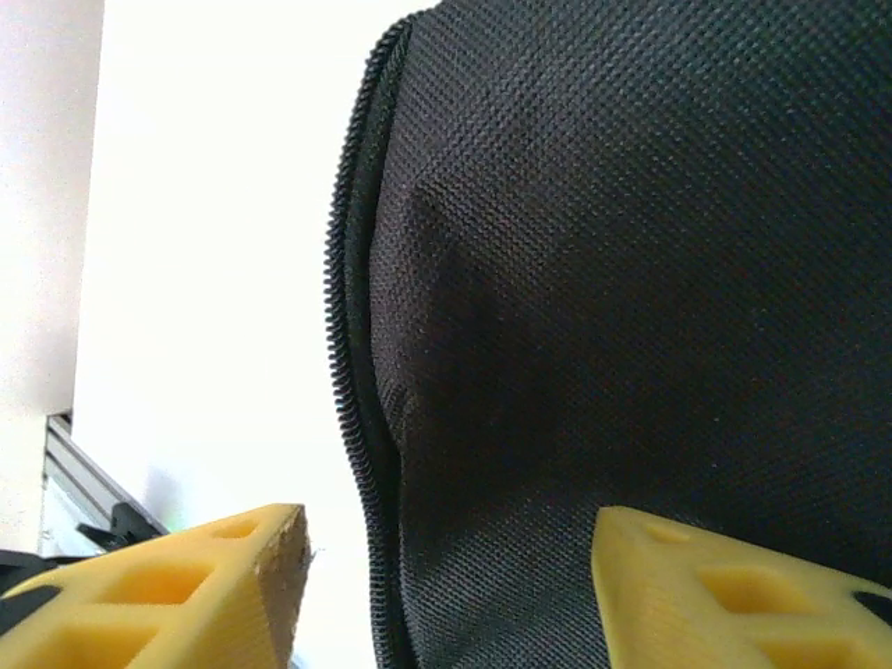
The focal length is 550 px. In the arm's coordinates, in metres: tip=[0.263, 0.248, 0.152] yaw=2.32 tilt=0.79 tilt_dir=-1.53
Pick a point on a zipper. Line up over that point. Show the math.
Zipper: at (388, 620)
Going straight down, the gripper lands at: (471, 521)
Offset right in the picture ≈ -0.016 m
Offset up in the picture ≈ -0.022 m
Picture right, in the arm's axes = (cos(yaw), sin(yaw)) = (cos(2.32), sin(2.32)) = (-0.681, 0.732)
Picture up, in the arm's axes = (-sin(yaw), cos(yaw)) = (-0.732, -0.681)
Move = offset right · picture right + offset up · picture up = -0.016 · (-0.681, 0.732) + (-0.022) · (-0.732, -0.681) = (0.027, 0.003) m
New position = tip + move = (0.263, 0.248) + (0.027, 0.003) = (0.290, 0.251) m
Length of the move = √(0.027² + 0.003²) = 0.027 m
Lined up before the move (within 0.02 m)? 0.027 ≥ 0.02, so no
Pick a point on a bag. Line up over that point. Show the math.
Bag: at (611, 236)
Going straight down, the gripper lands at: (471, 521)
Offset right in the picture ≈ 0.027 m
Offset up in the picture ≈ 0.048 m
Picture right, in the arm's axes = (cos(yaw), sin(yaw)) = (cos(2.32), sin(2.32)) = (-0.681, 0.732)
Picture up, in the arm's axes = (-sin(yaw), cos(yaw)) = (-0.732, -0.681)
Move = offset right · picture right + offset up · picture up = 0.027 · (-0.681, 0.732) + 0.048 · (-0.732, -0.681) = (-0.054, -0.013) m
New position = tip + move = (0.263, 0.248) + (-0.054, -0.013) = (0.209, 0.235) m
Length of the move = √((-0.054)² + (-0.013)²) = 0.056 m
Lined up before the move (within 0.02 m)? 0.056 ≥ 0.02, so no
